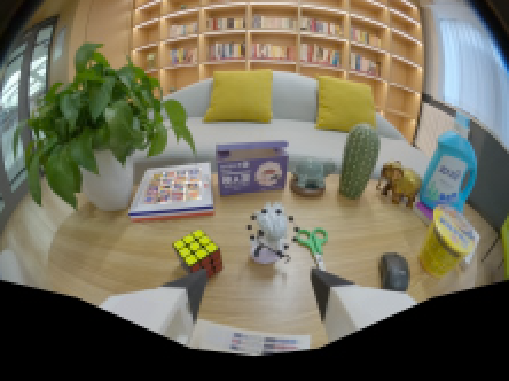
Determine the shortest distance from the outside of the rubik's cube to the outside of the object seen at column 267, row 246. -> 5.2 centimeters
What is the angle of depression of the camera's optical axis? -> 36°
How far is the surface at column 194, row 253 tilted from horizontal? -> 3°
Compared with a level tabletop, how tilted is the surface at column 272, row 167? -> 88°
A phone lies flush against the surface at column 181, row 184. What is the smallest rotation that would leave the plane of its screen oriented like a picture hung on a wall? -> 88°
